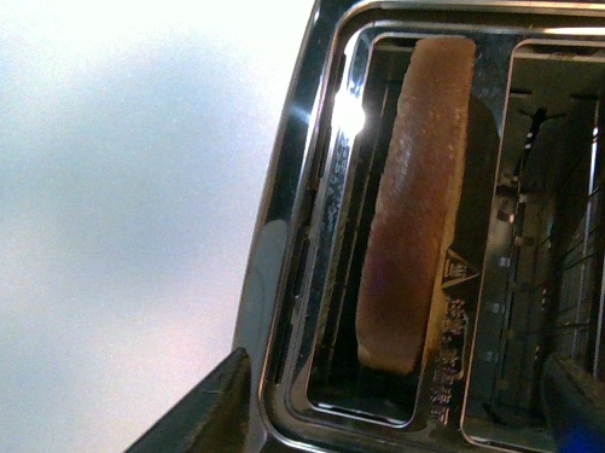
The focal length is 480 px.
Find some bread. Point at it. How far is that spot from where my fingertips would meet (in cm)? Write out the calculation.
Where the fingertips would meet: pixel (391, 368), depth ≈ 10.0 cm
Bread: pixel (419, 191), depth ≈ 14.1 cm
Forward = object depth − fingertip depth = 14.1 − 10.0 = 4.1 cm
Right of the fingertips ≈ 1.1 cm
Down from the fingertips ≈ -4.3 cm
Total distance = √(forward² + right² + down²) = √(4.1² + 1.1² + (-4.3)²) = 6.0 cm
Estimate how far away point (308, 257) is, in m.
0.192
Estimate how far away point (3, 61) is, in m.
0.499
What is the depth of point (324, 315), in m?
0.188
